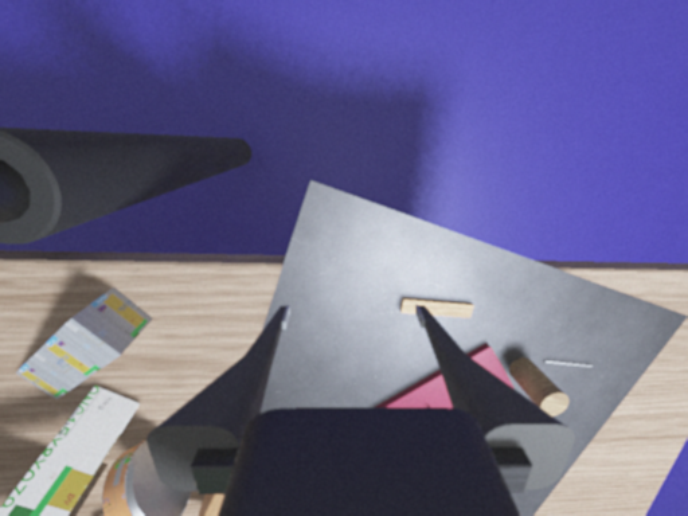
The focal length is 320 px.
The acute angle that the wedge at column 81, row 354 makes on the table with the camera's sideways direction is 38 degrees.
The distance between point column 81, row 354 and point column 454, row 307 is 34.7 cm.
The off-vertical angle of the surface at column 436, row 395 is 89 degrees.
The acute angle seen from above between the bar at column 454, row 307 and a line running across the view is 8 degrees.
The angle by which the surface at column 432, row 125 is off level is 0 degrees.
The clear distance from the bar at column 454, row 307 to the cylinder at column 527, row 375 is 9.3 cm.
